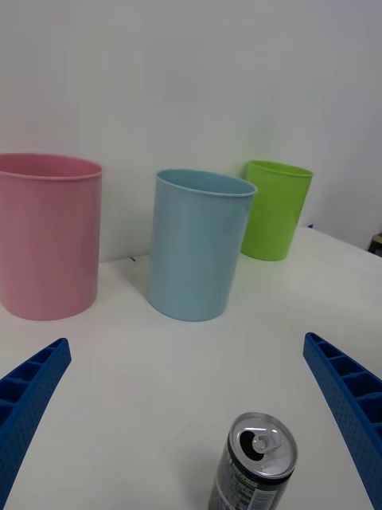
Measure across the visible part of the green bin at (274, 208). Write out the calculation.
Physical span ≈ 27.0 cm
Opposite edges: (251, 258), (280, 162)
Apparent span = √((280 - 251)² + (258 - 162)²) = 100 px
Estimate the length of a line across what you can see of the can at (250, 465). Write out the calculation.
Physical span ≈ 5.1 cm
Opposite edges: (221, 456), (289, 478)
Apparent span = √((289 - 221)² + (478 - 456)²) = 71 px
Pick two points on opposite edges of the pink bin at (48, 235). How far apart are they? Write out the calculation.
Physical span ≈ 27.3 cm
Opposite edges: (50, 154), (50, 319)
Apparent span = 319 - 154 = 165 px
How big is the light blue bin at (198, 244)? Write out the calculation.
Physical span ≈ 26.9 cm
Opposite edges: (192, 321), (207, 172)
Apparent span = √((207 - 192)² + (321 - 172)²) = 150 px
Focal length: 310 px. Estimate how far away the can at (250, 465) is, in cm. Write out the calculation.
Depth = focal length · physical span / apparent span = 310 · 5.1 / 71 = 22.3 cm
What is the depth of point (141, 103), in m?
0.581
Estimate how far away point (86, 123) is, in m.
0.541
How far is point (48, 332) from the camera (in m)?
0.464
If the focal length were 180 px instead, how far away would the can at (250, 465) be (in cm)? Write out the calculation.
Depth = focal length · physical span / apparent span = 180 · 5.1 / 71 = 12.9 cm
